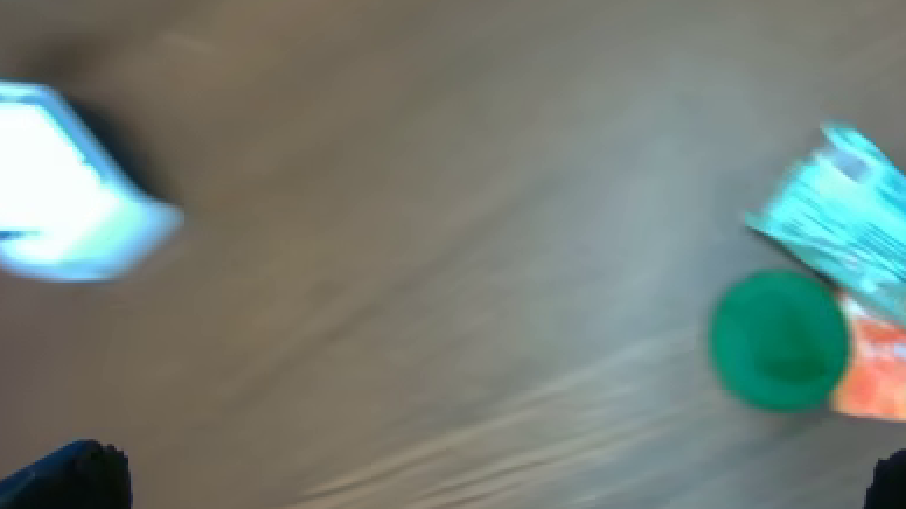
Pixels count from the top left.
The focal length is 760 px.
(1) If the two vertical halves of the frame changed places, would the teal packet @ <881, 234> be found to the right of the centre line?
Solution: no
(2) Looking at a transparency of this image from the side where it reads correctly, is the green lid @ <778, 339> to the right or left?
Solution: right
